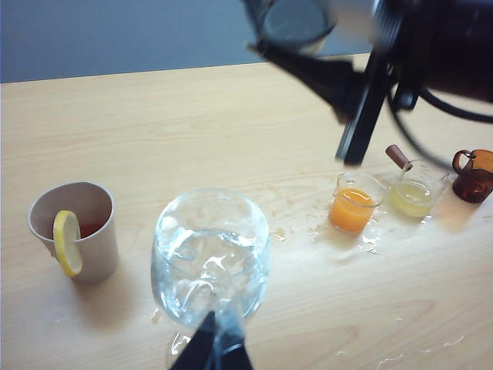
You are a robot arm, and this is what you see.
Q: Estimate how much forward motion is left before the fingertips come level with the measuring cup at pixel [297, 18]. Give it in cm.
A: 18.2 centimeters.
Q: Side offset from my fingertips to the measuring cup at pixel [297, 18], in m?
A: 0.036 meters right.
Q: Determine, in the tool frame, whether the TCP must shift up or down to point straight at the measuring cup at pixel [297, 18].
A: Up.
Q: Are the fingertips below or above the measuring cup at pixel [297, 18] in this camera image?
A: Below.
